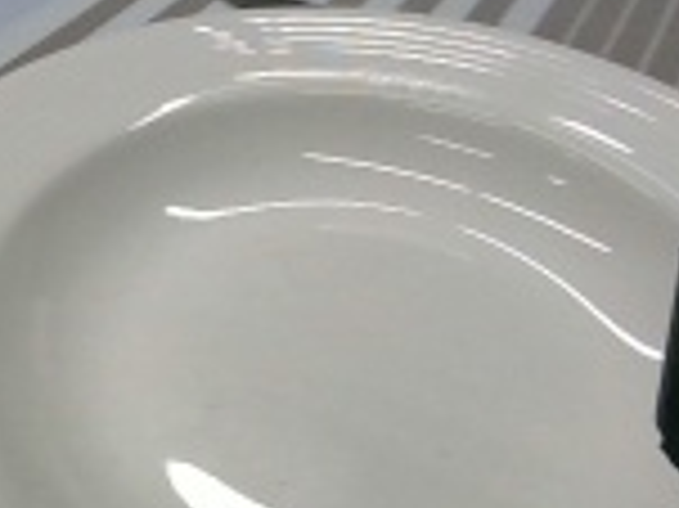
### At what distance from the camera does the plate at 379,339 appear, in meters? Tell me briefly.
Estimated at 0.213 metres.

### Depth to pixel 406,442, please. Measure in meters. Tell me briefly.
Close to 0.193 metres.

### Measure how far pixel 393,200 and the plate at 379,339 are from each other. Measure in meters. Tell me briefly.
About 0.043 metres apart.

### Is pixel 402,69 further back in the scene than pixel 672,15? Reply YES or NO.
NO

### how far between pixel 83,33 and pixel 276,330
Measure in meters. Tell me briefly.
roughly 0.152 metres

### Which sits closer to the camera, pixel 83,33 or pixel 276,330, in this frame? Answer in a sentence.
It's pixel 276,330.

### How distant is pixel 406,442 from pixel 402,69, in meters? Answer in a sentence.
I'd say 0.104 metres.

